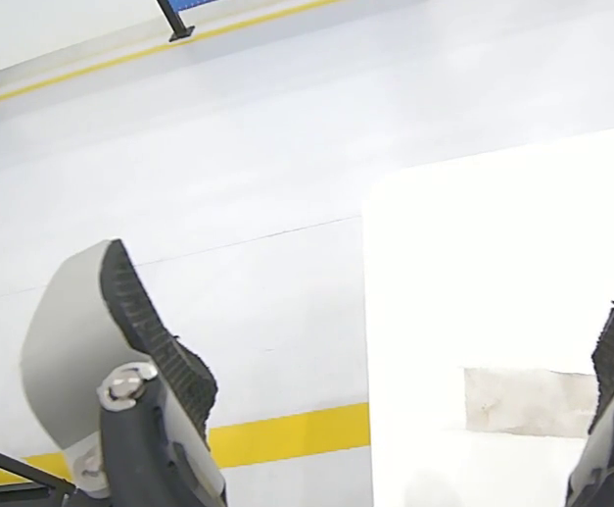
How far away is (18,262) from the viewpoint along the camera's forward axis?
1.926 metres

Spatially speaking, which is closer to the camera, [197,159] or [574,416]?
[574,416]

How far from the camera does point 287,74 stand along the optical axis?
7.256ft

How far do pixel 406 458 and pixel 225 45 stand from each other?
8.756ft

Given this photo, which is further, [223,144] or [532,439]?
[223,144]

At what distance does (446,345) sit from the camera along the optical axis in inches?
14.09

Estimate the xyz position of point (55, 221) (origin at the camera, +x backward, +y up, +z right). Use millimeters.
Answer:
(-2024, 129, -1001)

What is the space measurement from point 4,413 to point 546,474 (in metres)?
1.612

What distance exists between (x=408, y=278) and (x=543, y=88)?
1555mm

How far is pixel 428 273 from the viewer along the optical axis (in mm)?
406

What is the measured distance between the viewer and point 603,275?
347 millimetres

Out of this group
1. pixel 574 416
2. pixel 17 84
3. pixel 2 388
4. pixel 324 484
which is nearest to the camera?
pixel 574 416

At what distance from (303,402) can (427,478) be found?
909 millimetres

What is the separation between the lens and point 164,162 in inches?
80.57

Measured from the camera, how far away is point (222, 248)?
1.603m

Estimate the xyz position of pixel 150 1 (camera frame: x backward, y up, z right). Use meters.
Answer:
(-2.803, 1.436, -0.891)

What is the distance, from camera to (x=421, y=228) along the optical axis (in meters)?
0.441

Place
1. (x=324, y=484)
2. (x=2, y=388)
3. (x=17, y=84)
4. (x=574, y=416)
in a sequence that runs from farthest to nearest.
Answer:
(x=17, y=84), (x=2, y=388), (x=324, y=484), (x=574, y=416)

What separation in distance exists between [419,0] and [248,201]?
148.3cm

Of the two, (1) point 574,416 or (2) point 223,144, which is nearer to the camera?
(1) point 574,416

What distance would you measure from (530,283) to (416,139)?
1.358 metres

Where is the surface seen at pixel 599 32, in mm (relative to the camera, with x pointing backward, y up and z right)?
(-1724, 900, 1176)

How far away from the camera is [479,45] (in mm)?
1907
